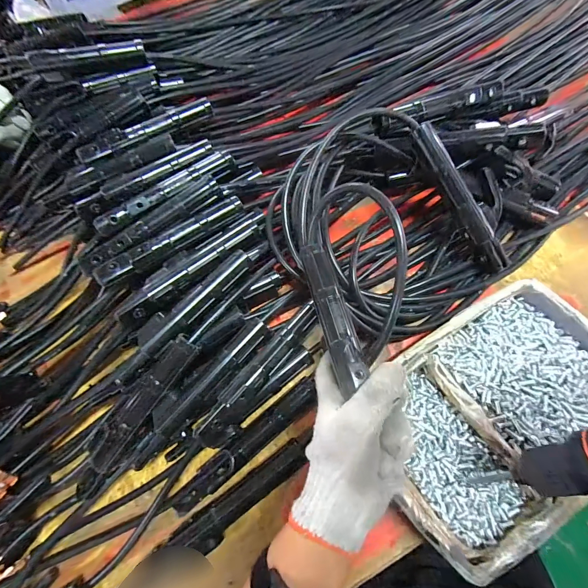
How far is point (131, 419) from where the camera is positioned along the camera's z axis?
0.319 meters

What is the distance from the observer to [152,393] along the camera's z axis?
0.324m

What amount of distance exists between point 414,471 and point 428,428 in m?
0.042

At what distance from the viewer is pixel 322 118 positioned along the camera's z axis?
55.0 centimetres

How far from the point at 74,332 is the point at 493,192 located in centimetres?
53.0

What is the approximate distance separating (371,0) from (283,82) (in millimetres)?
316

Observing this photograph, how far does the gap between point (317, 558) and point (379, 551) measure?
0.389ft

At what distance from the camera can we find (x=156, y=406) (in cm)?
32.3

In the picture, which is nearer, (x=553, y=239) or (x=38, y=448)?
(x=38, y=448)

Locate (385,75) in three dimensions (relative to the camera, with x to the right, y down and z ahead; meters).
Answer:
(0.170, -0.404, 0.582)

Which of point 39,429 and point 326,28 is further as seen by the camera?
point 326,28

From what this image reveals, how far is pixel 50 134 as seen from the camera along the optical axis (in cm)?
47.0

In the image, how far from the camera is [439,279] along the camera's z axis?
395mm

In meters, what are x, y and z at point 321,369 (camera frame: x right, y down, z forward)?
(0.026, 0.074, 0.305)

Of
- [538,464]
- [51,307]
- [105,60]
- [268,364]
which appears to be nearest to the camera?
[538,464]

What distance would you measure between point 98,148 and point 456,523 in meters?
0.596

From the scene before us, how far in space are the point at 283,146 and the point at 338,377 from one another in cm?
37.3

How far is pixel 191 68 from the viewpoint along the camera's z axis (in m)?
0.540

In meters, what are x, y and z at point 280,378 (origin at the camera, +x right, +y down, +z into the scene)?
(-0.015, 0.097, 0.358)

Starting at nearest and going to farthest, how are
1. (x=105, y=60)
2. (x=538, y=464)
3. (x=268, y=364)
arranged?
(x=538, y=464), (x=268, y=364), (x=105, y=60)

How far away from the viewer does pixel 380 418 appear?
0.791 ft

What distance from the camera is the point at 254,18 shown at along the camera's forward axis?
2.324 feet

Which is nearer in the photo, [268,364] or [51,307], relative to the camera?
[268,364]
